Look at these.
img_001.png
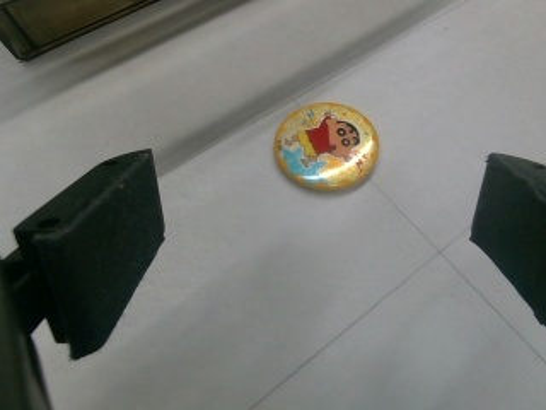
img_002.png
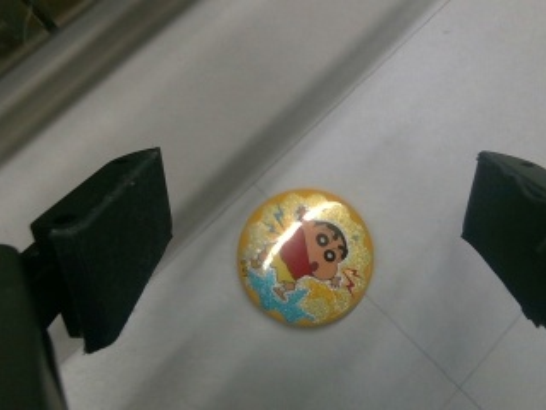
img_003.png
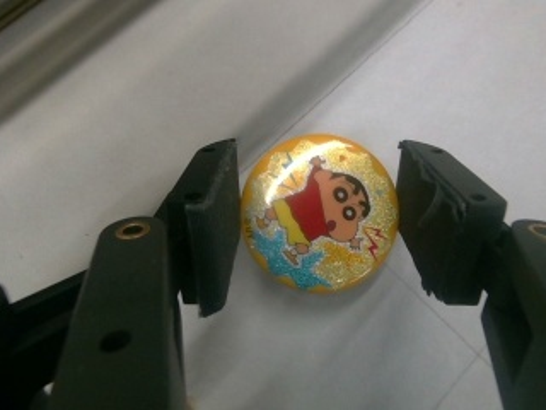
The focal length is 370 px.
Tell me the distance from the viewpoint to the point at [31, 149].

about 129 mm

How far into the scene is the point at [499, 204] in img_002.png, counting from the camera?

about 83 mm

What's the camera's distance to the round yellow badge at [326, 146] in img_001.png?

about 152 mm

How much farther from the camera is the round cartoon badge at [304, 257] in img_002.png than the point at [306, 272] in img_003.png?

26 mm

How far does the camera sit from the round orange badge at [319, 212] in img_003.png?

about 91 mm

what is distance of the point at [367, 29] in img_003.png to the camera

about 136 mm

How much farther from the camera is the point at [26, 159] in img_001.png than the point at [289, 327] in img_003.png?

51 mm

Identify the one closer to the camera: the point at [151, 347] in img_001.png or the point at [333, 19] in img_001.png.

the point at [151, 347] in img_001.png

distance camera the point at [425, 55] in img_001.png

about 181 mm

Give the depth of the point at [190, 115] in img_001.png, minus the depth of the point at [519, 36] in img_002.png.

35 mm

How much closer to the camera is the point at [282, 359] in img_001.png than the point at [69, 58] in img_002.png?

26 mm

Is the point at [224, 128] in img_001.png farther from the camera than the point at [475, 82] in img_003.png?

yes

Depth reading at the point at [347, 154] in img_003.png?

about 94 mm

